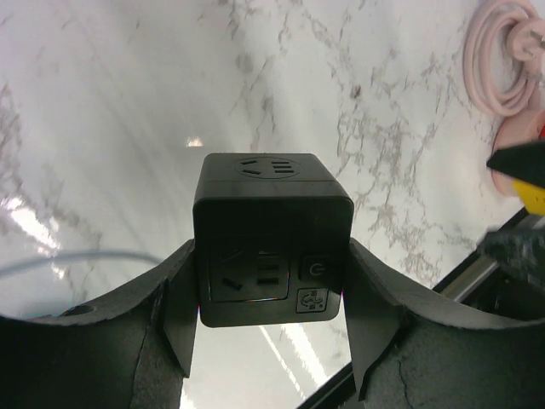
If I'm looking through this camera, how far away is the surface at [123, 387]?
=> about 7.0cm
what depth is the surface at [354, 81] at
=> about 26.6cm
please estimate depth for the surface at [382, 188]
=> about 30.1cm
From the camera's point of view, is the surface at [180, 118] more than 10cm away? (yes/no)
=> yes
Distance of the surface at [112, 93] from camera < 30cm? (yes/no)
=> yes
